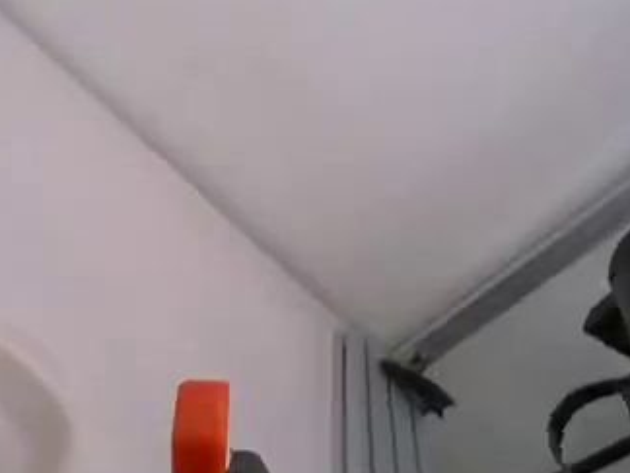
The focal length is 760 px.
Q1. how far away is the point at x=152, y=108 from the camera in this shot
A. 251.9 cm
B. 156.0 cm
C. 96.6 cm
A1. C

Q2. How much more distant from the viewpoint is the point at x=428, y=302 than the point at x=32, y=298?
A. 26.5 cm
B. 44.5 cm
C. 9.4 cm
D. 15.7 cm
A2. B

Q3. what depth is the point at x=440, y=433 at
A. 111.4 cm
B. 238.9 cm
C. 349.8 cm
D. 163.1 cm
A3. A

Q4. From this vantage point, how far off is the point at x=562, y=248?
A. 61.3 cm
B. 159.4 cm
C. 38.0 cm
D. 98.8 cm
A4. D

Q5. Estimate how far from the lens the point at x=170, y=121 is.
A. 97.2 cm
B. 199.1 cm
A5. A

Q6. Give me the direct distance from the point at x=428, y=302 to the point at x=562, y=248.
A. 29.4 cm
B. 18.6 cm
C. 11.8 cm
A6. B

